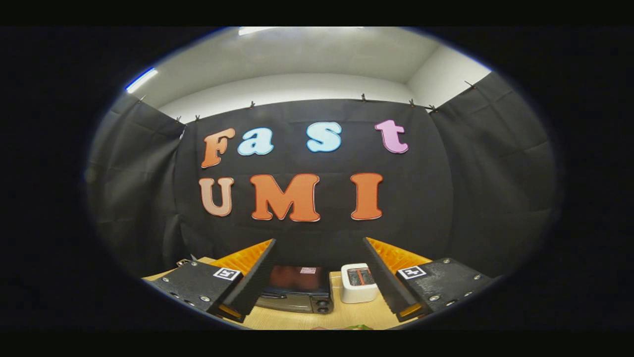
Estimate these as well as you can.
(1) How far apart, point to point, are the black cloth wall at (446, 198) and the spot at (320, 229)? (in cm) Tell me briefly.
Solution: About 81.8 centimeters.
(2) What's the as-the-crow-flies distance from the small white toaster at (359, 283) to the spot at (277, 86)? (in cm) Answer in a sentence.
Solution: My estimate is 239.3 centimeters.
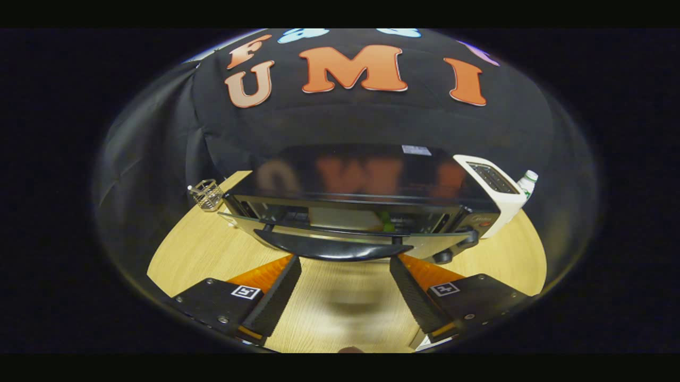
(3) How far apart, point to point, are the black toaster oven at (366, 175) and the spot at (424, 83)? (in cm) Tell me briefly.
Solution: About 53.8 centimeters.
(4) What's the as-the-crow-flies distance from the spot at (331, 201) to the spot at (222, 260)? (in cm) Answer in a sentence.
Solution: My estimate is 33.9 centimeters.
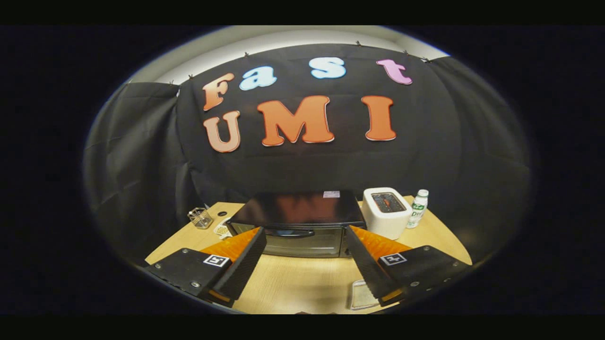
(5) How far apart, point to point, are the spot at (306, 82) and the white pop-up toaster at (386, 211)? (in cm) Tell me briefly.
Solution: About 73.7 centimeters.
(6) What's the as-the-crow-flies distance from the wooden table at (293, 283) to the black toaster oven at (298, 215)? (in cm) Answer in a sentence.
Solution: My estimate is 21.8 centimeters.
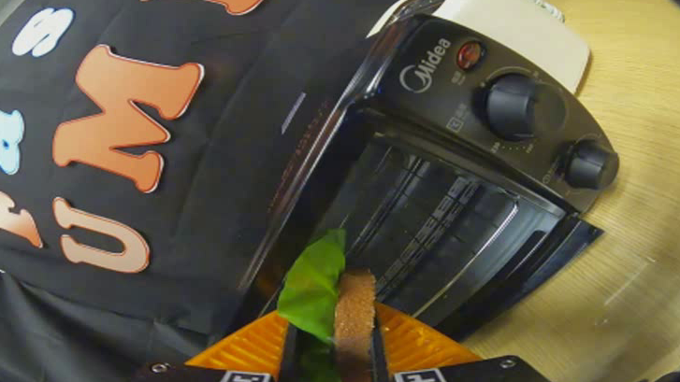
(7) How far apart, point to point, are the sandwich at (336, 313) and the open toaster oven at (475, 163)? (in cm) Tell me briefly.
Solution: About 9.2 centimeters.
(8) What's the as-the-crow-flies distance from the spot at (353, 358) to the spot at (234, 149)? (in cm) Answer in a sentence.
Solution: My estimate is 58.8 centimeters.
